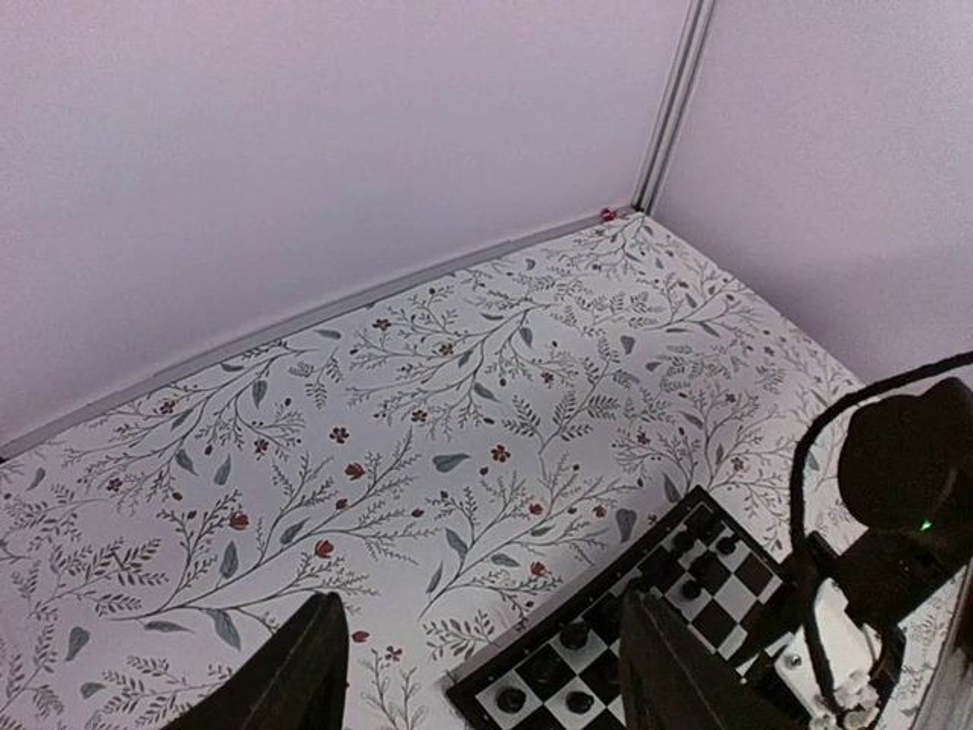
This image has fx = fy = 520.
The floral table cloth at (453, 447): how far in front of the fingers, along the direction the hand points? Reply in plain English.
About 12.1 inches, forward only.
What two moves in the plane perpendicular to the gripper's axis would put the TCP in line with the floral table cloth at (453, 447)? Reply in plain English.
In the gripper frame, pointing the fingers straight at the floral table cloth at (453, 447) calls for a shift of 1.0 inches to the left and 6.9 inches down.
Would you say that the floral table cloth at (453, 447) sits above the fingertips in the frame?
Yes.
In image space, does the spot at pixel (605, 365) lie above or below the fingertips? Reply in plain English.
In the photo, the spot at pixel (605, 365) is above the fingertips.
